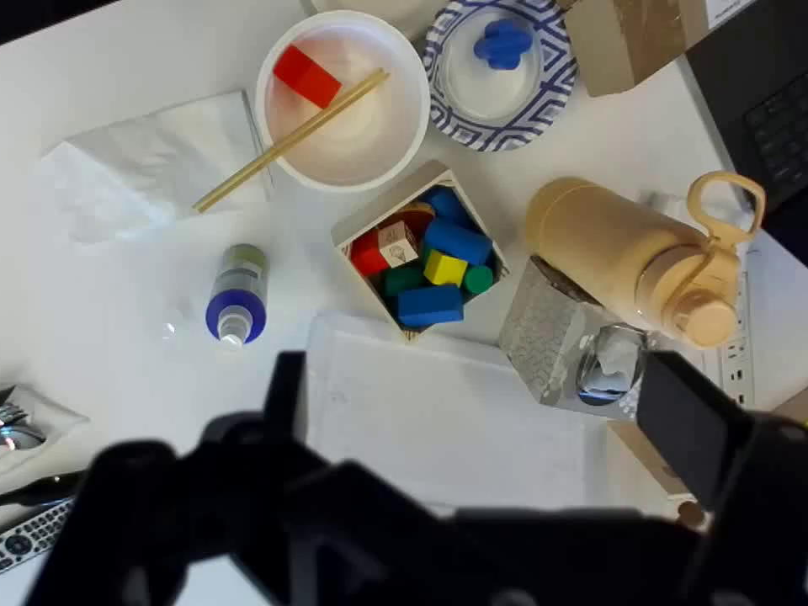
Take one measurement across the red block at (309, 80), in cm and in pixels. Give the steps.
Real size: about 6.0 cm
Edge pixels: (279, 58), (334, 98)
Size in pixels = sqrt((334 - 279)^2 + (98 - 58)^2) = 68 px
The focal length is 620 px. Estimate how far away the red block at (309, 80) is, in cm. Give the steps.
Depth = focal length * real size / size in pixels = 620 * 6.0 / 68 = 54.7 cm
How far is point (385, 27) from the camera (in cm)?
52.7
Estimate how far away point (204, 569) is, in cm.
79.0
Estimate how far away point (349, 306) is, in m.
0.68
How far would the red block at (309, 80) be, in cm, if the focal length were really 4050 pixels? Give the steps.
Depth = focal length * real size / size in pixels = 4050 * 6.0 / 68 = 357.4 cm
